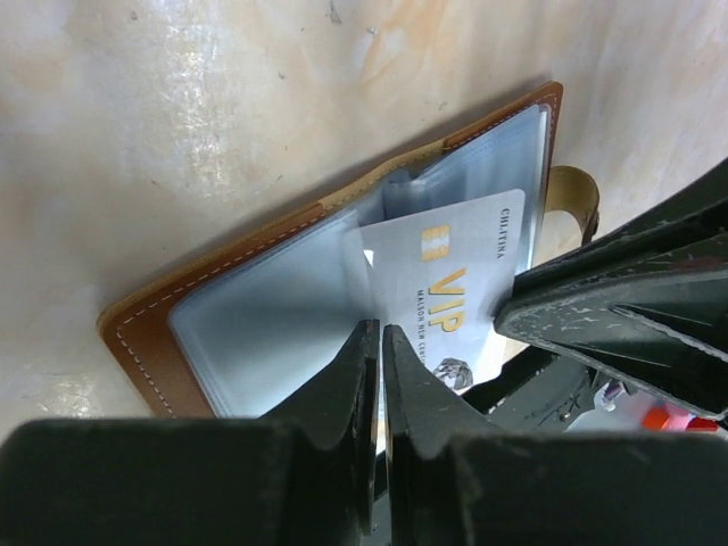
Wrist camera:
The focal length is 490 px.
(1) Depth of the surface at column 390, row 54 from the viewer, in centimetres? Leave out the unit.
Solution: 12.2
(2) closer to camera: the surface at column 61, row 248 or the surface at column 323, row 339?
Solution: surface at column 61, row 248
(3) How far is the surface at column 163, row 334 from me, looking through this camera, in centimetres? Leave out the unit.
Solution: 11.2
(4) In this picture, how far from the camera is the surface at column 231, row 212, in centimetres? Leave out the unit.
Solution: 11.4
